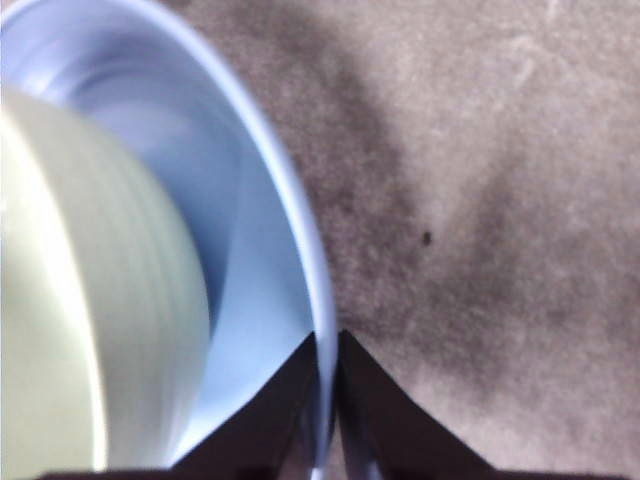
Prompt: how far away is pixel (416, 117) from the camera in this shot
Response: around 11.5 cm

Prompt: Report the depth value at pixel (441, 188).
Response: around 11.4 cm

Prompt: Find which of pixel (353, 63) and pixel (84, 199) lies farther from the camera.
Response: pixel (353, 63)

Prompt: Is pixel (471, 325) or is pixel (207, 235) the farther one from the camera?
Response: pixel (207, 235)

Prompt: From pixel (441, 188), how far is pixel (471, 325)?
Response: around 3.5 cm

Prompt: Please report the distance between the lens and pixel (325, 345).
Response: around 11.0 cm

